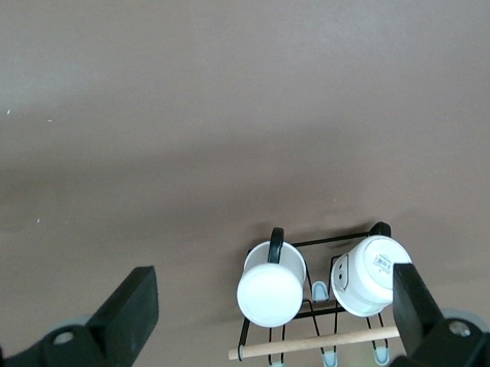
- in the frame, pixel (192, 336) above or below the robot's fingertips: Below
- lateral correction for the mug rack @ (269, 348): Left
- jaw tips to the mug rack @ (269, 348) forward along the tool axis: 32.0 centimeters
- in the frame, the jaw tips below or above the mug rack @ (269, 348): Above
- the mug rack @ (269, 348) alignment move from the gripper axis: Left: 2.9 centimeters, then down: 26.7 centimeters
